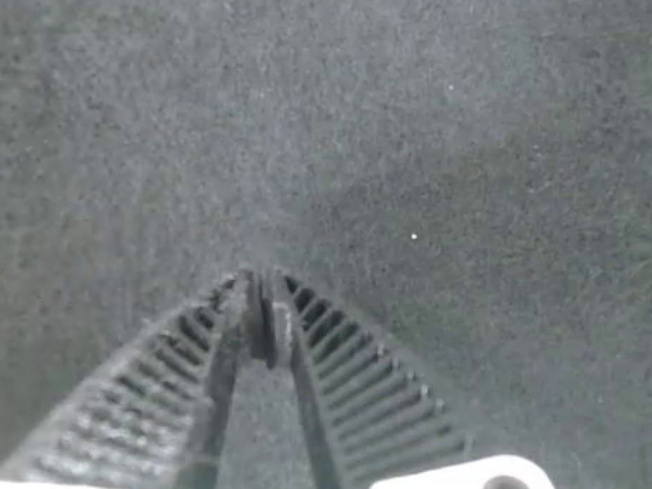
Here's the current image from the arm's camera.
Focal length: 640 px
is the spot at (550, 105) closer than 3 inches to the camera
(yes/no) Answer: no
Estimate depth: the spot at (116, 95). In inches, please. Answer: 5.6
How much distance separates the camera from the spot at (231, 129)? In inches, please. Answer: 5.6
